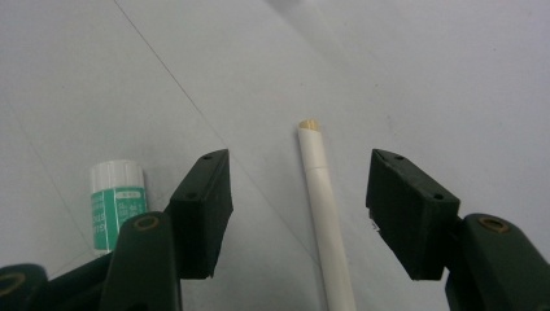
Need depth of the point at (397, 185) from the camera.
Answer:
approx. 83 mm
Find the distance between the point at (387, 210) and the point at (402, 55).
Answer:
approx. 129 mm
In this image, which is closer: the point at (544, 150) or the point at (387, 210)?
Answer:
the point at (387, 210)
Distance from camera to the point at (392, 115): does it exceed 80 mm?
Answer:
yes
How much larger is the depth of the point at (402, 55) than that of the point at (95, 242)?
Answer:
approx. 47 mm
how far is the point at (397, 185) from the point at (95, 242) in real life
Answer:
approx. 133 mm
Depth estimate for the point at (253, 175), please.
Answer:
approx. 159 mm
